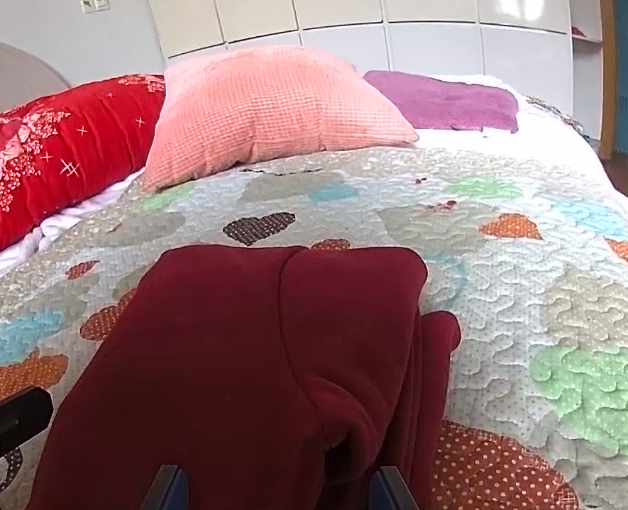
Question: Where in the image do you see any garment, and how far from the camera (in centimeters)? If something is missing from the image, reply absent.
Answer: (240, 403), 17.2 centimetres

